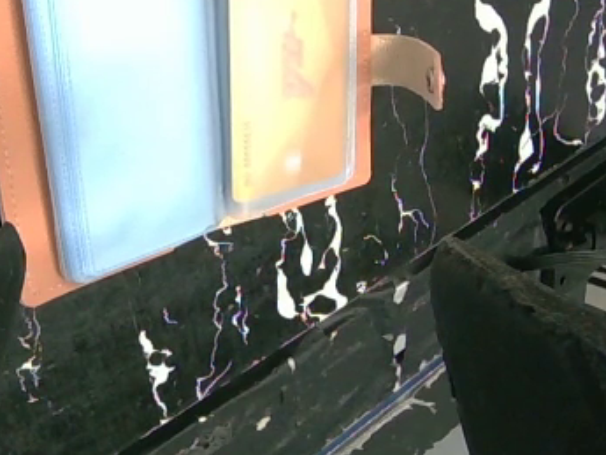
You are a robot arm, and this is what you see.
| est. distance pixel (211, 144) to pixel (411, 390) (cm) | 21.0 |
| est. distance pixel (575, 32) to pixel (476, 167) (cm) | 10.4 |
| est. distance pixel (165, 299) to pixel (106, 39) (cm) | 10.3 |
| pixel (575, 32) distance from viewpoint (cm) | 39.4 |
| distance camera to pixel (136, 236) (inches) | 8.7 |
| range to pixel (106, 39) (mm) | 193 |
